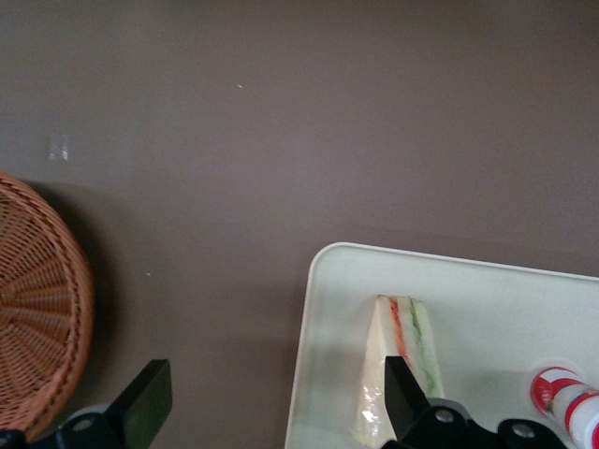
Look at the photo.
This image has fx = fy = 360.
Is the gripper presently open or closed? The gripper is open.
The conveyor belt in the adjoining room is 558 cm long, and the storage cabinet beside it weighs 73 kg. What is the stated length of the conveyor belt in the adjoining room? The conveyor belt is stated to be 558 cm long.
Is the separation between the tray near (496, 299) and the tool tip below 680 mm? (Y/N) Y
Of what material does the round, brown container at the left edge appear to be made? Woven wicker or rattan.
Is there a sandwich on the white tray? Yes, there is a sandwich on the white tray.
